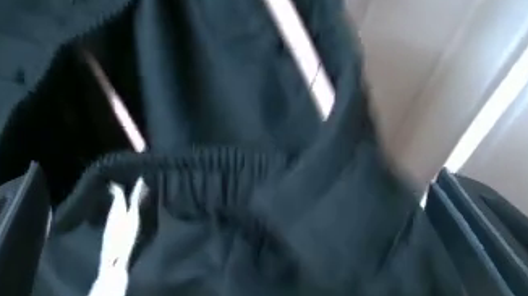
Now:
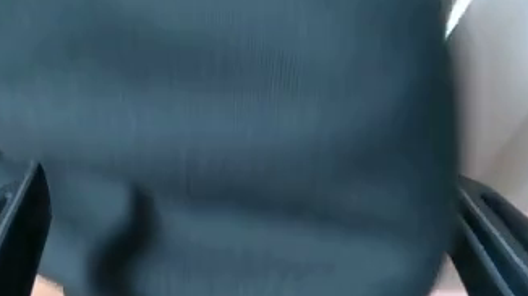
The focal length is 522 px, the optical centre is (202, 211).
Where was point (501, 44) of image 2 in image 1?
out of view
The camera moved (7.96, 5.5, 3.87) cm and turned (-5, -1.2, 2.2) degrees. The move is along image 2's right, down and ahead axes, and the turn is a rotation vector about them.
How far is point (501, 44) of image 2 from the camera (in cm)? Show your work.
In image 1: out of view, so can't triangulate
Depth ≈ 63.2 cm
